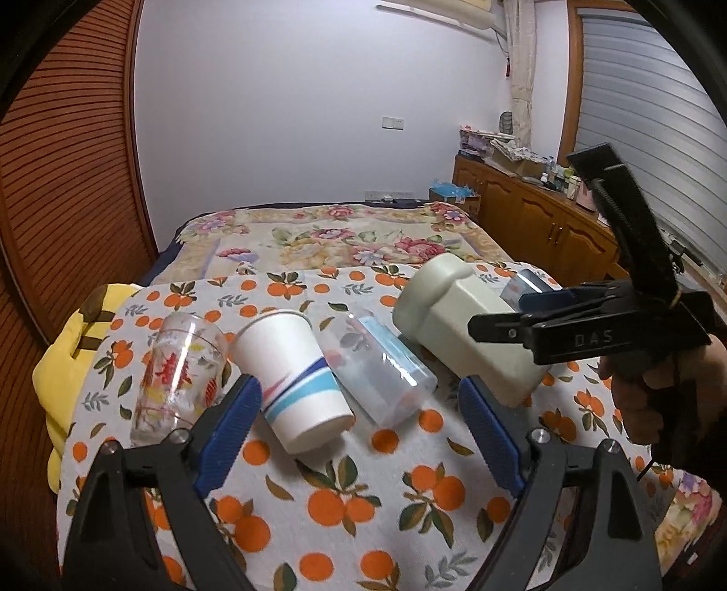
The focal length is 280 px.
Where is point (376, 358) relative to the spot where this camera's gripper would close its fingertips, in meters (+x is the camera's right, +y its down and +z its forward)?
(0.011, 0.003, 0.058)

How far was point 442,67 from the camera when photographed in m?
1.529

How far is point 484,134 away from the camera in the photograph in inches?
63.79

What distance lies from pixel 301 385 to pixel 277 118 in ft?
6.585

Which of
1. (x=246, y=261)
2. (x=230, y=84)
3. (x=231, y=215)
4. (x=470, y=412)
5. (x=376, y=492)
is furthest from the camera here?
(x=230, y=84)

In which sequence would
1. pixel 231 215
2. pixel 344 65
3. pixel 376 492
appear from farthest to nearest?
pixel 344 65, pixel 231 215, pixel 376 492

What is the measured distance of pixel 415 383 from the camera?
0.569 ft

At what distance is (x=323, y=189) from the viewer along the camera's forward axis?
1995 millimetres

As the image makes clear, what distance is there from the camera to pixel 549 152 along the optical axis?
1.502 metres

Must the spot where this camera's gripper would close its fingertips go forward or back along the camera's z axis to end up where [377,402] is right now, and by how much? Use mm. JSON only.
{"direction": "forward", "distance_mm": 51}

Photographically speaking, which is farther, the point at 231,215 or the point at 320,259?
the point at 231,215

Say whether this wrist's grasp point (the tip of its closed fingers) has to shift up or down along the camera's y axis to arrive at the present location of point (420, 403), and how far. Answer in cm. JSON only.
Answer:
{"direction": "down", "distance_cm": 4.2}

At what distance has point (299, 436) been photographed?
5.78 inches

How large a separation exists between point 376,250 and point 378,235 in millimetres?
134

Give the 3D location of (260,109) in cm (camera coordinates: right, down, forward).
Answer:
(-69.6, -132.3, 149.0)

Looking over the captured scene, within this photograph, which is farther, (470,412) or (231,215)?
(231,215)

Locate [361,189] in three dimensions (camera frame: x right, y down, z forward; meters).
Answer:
(-0.004, -0.885, 2.071)

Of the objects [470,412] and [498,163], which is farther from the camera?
[498,163]

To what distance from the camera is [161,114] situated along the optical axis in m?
1.247

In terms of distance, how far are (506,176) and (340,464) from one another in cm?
192.8

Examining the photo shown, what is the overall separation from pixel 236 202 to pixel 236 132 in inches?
21.36

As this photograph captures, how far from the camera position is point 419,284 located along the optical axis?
0.223 meters

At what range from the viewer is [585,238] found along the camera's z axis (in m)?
1.052

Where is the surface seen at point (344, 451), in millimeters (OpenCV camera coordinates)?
(-12, 108, 181)

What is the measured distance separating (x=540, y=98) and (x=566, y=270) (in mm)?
1424

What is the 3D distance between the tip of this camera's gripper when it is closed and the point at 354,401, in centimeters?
9.7

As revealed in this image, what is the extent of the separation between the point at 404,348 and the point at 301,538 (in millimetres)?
153
